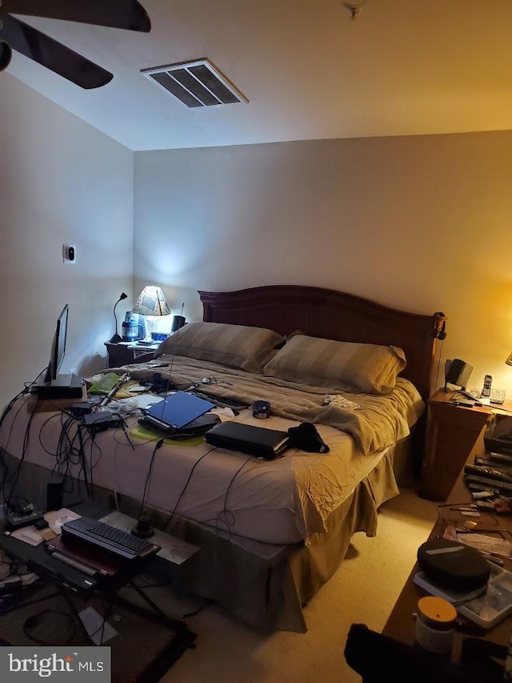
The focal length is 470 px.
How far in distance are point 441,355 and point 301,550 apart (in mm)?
2049

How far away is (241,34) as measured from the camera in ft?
7.92

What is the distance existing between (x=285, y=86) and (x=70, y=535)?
105 inches

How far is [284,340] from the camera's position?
3674 millimetres

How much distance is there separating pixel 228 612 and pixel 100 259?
3.27m

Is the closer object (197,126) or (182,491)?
(182,491)

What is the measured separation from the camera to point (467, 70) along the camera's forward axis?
236 centimetres

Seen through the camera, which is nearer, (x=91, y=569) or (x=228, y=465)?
(x=91, y=569)

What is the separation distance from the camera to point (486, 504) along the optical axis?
157 centimetres

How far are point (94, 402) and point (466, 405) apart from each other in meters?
2.16

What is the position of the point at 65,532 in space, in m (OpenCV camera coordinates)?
(-0.67, 0.67, 1.65)

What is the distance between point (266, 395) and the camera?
2703 millimetres

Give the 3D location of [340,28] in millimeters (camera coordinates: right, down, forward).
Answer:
(396, -1468, 2213)

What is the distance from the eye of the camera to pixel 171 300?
14.7 feet

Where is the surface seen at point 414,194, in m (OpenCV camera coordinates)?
(1.11, -1.03, 3.32)

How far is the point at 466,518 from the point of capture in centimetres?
150

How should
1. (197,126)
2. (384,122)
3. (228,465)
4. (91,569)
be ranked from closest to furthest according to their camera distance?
(91,569)
(228,465)
(384,122)
(197,126)

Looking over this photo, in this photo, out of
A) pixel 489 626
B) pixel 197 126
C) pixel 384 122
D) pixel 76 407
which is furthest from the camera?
pixel 197 126

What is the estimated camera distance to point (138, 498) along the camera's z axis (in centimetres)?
201

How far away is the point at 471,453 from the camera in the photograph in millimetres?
2014

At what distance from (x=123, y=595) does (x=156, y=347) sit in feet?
7.69

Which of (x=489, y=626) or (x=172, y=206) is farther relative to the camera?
(x=172, y=206)

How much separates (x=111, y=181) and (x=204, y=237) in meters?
1.00
